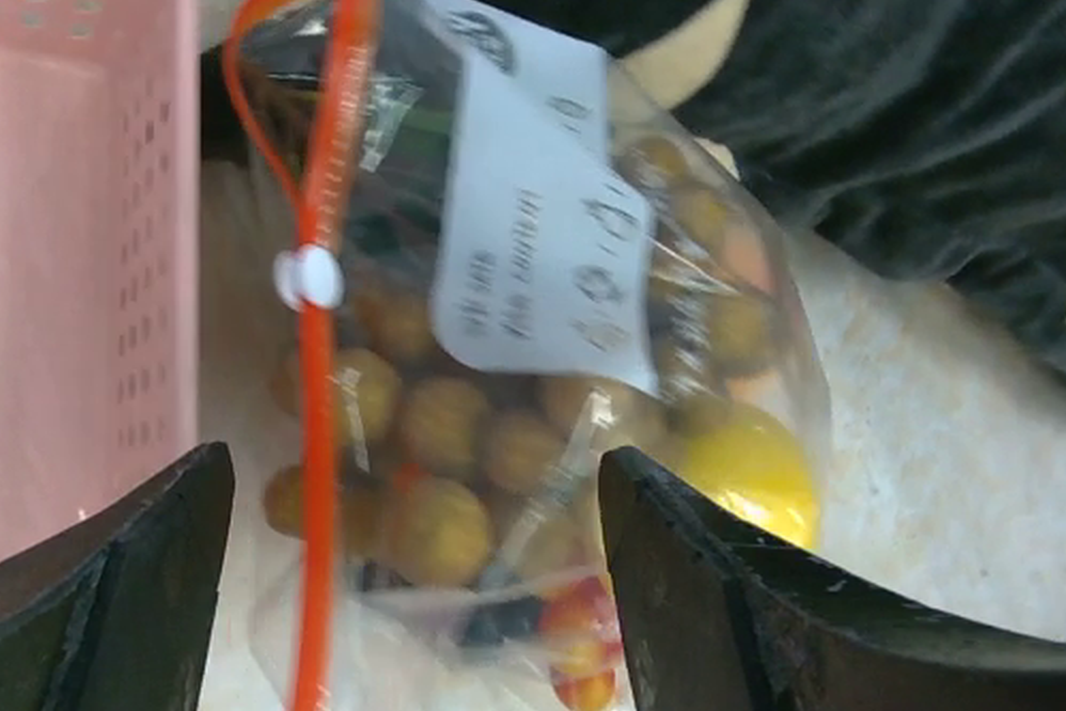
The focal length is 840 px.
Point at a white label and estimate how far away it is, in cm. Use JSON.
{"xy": [545, 242], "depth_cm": 21.1}
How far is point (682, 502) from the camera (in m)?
0.114
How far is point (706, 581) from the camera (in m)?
0.093
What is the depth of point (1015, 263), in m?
0.447
